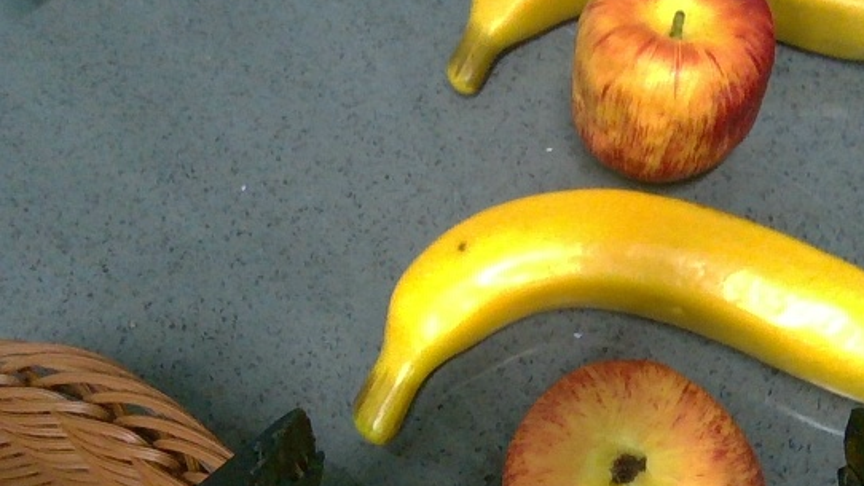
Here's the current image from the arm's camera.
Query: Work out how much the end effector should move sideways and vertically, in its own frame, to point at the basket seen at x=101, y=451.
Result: 12.2 cm to the left and 5.8 cm down.
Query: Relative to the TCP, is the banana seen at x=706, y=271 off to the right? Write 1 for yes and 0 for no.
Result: 1
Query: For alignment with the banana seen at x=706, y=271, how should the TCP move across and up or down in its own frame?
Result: 5.1 cm to the right and 2.4 cm down.
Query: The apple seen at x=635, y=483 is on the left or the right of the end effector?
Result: Right.
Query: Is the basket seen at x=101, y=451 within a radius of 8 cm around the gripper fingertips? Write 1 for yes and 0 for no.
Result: 0
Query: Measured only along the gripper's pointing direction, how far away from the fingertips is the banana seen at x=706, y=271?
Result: 9.2 cm.
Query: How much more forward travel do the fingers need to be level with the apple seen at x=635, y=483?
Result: 3.0 cm.
